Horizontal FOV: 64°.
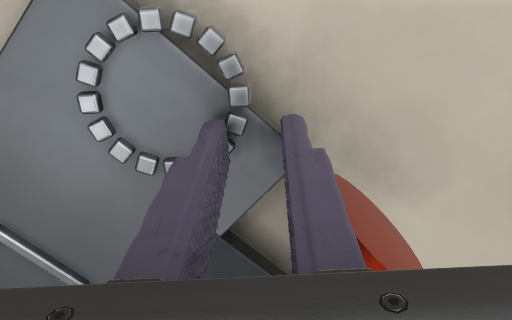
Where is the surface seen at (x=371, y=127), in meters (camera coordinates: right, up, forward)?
(0.065, 0.018, 0.231)

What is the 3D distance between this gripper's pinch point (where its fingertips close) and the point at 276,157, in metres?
0.018

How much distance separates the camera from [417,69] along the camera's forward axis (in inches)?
8.55

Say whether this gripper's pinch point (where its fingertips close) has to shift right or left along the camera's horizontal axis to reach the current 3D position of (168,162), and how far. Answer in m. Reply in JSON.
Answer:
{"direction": "left", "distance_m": 0.046}

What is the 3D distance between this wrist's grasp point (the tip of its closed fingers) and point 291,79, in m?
0.041

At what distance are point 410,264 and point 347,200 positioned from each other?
0.040 m

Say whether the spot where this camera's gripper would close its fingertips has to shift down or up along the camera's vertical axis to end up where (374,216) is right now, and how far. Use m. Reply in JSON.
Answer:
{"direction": "down", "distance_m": 0.038}

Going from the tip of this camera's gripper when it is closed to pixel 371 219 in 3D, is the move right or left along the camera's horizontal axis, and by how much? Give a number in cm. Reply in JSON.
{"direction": "right", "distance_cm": 5.5}

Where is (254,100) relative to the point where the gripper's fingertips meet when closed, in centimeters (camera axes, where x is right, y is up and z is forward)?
(0.0, 2.3, 2.0)

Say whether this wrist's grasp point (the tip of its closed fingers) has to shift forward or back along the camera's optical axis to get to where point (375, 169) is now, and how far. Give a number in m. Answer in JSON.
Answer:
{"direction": "forward", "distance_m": 0.034}

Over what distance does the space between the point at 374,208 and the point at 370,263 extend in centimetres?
6.1

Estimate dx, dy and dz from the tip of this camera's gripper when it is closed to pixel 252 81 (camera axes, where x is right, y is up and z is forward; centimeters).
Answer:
(-0.1, 3.2, 1.5)

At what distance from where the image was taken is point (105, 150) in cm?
22.1

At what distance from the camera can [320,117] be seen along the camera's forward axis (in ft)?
0.755

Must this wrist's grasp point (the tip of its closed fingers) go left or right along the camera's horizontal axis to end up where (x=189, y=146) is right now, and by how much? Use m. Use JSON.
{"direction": "left", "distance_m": 0.035}

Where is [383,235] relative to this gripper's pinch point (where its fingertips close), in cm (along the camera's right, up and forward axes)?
(5.9, -4.5, -1.8)

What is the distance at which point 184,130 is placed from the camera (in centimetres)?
21.4

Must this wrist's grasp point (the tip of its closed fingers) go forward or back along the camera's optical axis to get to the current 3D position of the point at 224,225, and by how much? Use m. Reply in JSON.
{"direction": "forward", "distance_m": 0.029}

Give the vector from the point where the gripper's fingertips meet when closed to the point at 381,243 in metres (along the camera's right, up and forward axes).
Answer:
(0.055, -0.047, -0.030)

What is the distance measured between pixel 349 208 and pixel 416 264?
46 millimetres
